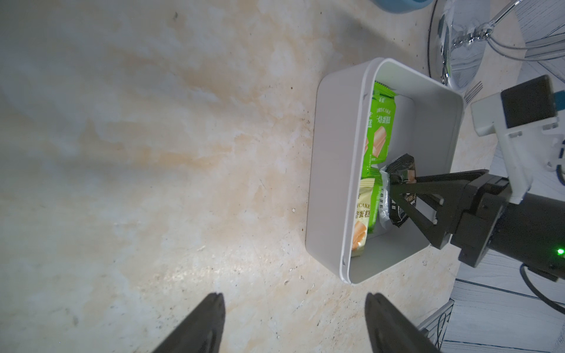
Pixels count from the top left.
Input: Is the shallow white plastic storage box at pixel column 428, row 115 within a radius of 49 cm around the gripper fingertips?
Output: yes
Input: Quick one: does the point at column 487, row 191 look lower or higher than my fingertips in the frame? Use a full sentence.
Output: In the frame, the point at column 487, row 191 appears higher than the fingertips.
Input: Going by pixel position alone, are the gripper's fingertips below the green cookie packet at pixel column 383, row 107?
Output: Yes.
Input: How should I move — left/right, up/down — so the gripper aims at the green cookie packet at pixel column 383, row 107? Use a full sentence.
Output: Lining the jaws up with the green cookie packet at pixel column 383, row 107 requires a translation of 10.0 cm right and 6.2 cm up.
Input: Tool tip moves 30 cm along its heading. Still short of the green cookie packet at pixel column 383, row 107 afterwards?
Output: no
